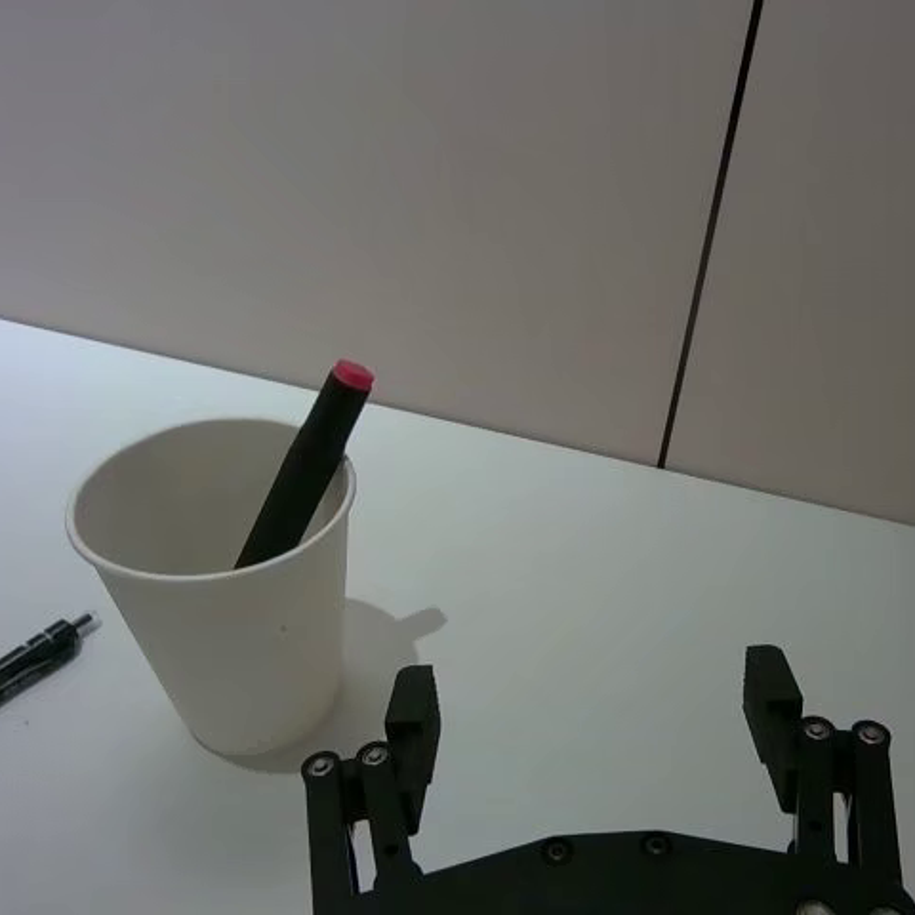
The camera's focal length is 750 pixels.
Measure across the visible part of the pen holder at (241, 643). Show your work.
Real span: about 12.9 cm
Edges: (166, 431), (333, 698)
Apparent span = sqrt((333 - 166)^2 + (698 - 431)^2) = 315 px
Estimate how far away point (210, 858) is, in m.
0.28
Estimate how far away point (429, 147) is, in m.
0.41
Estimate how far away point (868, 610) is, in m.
0.41
